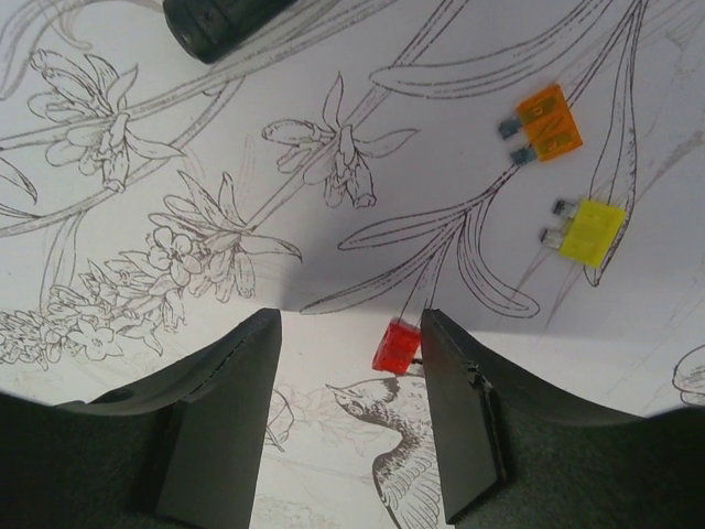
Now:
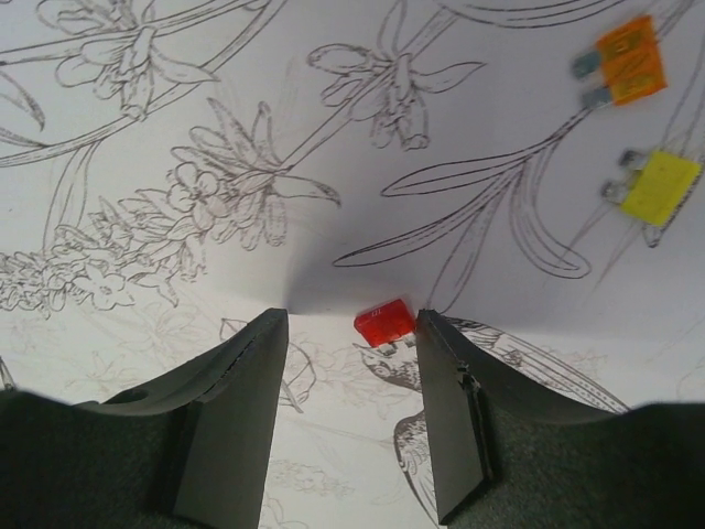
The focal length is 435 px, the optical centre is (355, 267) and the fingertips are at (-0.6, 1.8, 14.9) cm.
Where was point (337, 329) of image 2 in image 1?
[310, 371]
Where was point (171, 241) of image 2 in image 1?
[153, 297]
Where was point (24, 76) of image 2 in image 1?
[19, 159]
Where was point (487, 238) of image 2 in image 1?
[439, 284]
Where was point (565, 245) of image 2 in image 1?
[513, 287]
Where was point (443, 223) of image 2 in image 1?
[397, 271]
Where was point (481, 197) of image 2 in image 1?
[430, 247]
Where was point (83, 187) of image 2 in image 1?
[72, 252]
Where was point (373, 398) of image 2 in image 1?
[350, 436]
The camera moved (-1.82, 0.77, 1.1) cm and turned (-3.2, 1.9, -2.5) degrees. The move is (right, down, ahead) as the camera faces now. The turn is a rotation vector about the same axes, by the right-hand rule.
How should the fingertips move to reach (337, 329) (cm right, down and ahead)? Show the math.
Match in image 1: (310, 371)
Lens distortion: small
With the camera's turn undone = (310, 371) rotated by (3.2, -1.9, 2.5) degrees = (292, 344)
Disparity in x = 292 - 337 = -45 px
Pixels from centre = 292 - 355 = -63 px
Depth = (focal length * move right - pixels from centre * move ahead) / disparity = (435 * (-1.82) - (-63) * 1.1) / (-45) = (-791.7 - (-69.3)) / (-45) = -722.4 / (-45) = 16.1 cm
Right of the camera = (x - centre x) * depth / focal length = (337 - 355) * 16.1 / 435 = -0.7 cm
Down from the camera = (y - centre y) * depth / focal length = (329 - 267) * 16.1 / 435 = 2.3 cm
Offset = (right, down, depth) - fingertips = (-0.7, 2.3, 16.1) - (-0.6, 1.8, 14.9) = (-0.1, 0.5, 1.2) cm
Would closing now pinch that exact spot? maybe
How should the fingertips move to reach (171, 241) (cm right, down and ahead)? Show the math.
Match in image 1: (153, 297)
Lens distortion: small
With the camera's turn undone = (153, 297) rotated by (3.2, -1.9, 2.5) degrees = (135, 264)
Disparity in x = 135 - 171 = -36 px
Pixels from centre = 135 - 355 = -220 px
Depth = (focal length * move right - pixels from centre * move ahead) / disparity = (435 * (-1.82) - (-220) * 1.1) / (-36) = (-791.7 - (-242)) / (-36) = -549.7 / (-36) = 15.3 cm
Right of the camera = (x - centre x) * depth / focal length = (171 - 355) * 15.3 / 435 = -6.5 cm
Down from the camera = (y - centre y) * depth / focal length = (241 - 267) * 15.3 / 435 = -0.9 cm
Offset = (right, down, depth) - fingertips = (-6.5, -0.9, 15.3) - (-0.6, 1.8, 14.9) = (-5.9, -2.7, 0.4) cm
Would closing now pinch that exact spot? no
